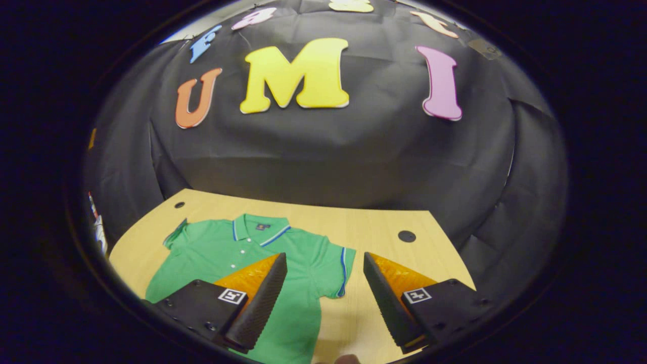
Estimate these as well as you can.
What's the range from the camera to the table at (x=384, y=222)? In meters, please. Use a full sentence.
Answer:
The table at (x=384, y=222) sits 0.46 meters from the camera.
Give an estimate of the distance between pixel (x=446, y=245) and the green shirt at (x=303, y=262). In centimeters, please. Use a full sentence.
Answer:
A string stretched from pixel (x=446, y=245) to the green shirt at (x=303, y=262) would measure 39 centimeters.
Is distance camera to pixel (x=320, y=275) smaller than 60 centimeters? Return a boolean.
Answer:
True
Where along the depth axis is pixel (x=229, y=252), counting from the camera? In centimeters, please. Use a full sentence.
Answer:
The distance between the lens and pixel (x=229, y=252) is 31 centimeters.
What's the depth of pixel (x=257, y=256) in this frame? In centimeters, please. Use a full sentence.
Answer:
The range from the camera to pixel (x=257, y=256) is 32 centimeters.
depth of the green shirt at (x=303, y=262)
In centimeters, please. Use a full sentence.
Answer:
The estimated depth of the green shirt at (x=303, y=262) from the camera is 32 centimeters.
